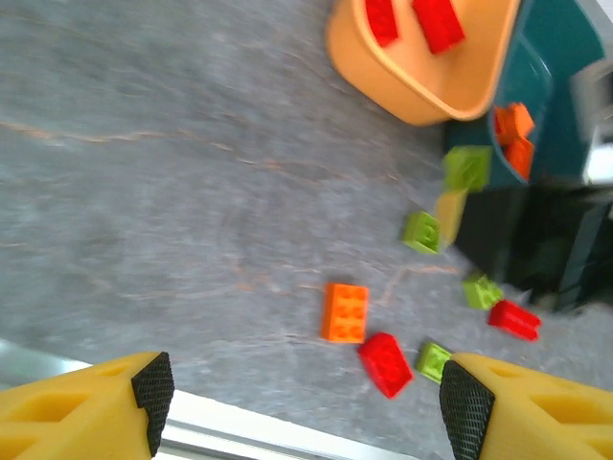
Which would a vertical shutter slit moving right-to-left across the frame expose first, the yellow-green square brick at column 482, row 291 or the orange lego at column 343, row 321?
the yellow-green square brick

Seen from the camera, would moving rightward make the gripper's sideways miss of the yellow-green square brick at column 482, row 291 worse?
no

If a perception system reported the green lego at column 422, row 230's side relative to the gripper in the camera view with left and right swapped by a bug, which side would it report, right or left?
left

